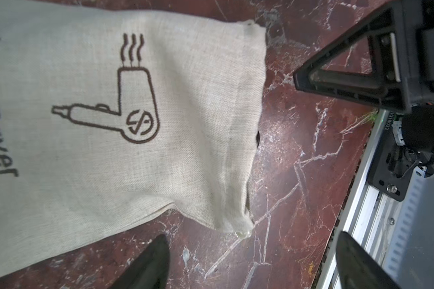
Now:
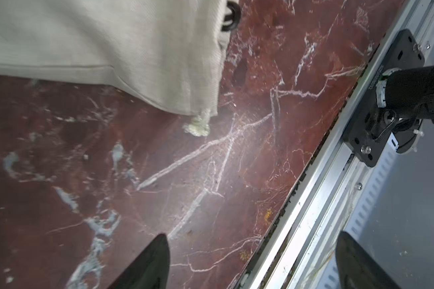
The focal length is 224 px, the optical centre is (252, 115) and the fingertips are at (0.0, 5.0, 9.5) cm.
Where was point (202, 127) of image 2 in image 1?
[244, 234]
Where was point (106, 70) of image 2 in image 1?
[170, 205]
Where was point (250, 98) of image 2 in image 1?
[278, 177]
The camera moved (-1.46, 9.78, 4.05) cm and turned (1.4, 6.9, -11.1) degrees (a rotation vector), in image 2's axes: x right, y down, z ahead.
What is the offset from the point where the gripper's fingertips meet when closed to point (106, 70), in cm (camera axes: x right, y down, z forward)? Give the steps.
Same point in image 1: (170, 205)
Lens distortion: small
With the camera's turn undone = (170, 205) rotated by (-1.4, -6.9, 11.1) degrees = (119, 195)
Shift in y = 195 - 70 = 125 px
Pixels from centre = 195 - 115 = 80 px
Depth = (focal length * move down - pixels from centre * move ahead) / shift = (224 * 9.78 - 80 * 4.05) / 125 = (2190.72 - 324) / 125 = 1866.72 / 125 = 14.9 cm
Right of the camera ≈ -9.7 cm
Down from the camera ≈ -2.8 cm
Offset = (right, down, depth) - fingertips = (-9.7, -2.8, 14.9) - (0.0, 5.0, 9.5) = (-9.7, -7.8, 5.4) cm
Between the fingers? no
